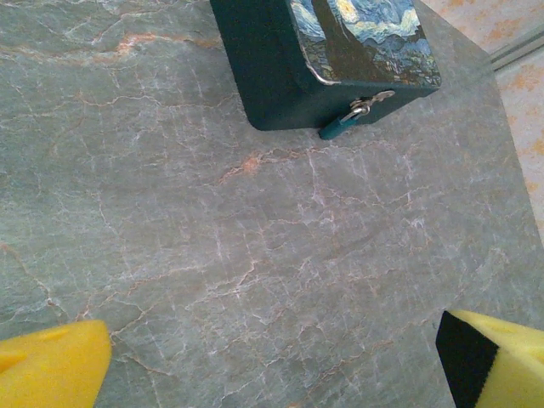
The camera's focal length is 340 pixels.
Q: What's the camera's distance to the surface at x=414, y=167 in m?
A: 0.378 metres.
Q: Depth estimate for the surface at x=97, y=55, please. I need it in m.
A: 0.203 metres.
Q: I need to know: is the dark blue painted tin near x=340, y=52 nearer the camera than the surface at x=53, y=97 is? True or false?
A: False.
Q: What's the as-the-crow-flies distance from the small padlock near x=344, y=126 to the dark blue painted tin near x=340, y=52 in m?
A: 0.076 metres.
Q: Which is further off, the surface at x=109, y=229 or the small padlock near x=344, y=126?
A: The small padlock near x=344, y=126.
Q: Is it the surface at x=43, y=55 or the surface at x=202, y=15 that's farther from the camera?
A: The surface at x=202, y=15.
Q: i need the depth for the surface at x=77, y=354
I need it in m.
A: 0.081 metres.
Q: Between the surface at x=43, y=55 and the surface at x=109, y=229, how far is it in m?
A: 0.105 metres.
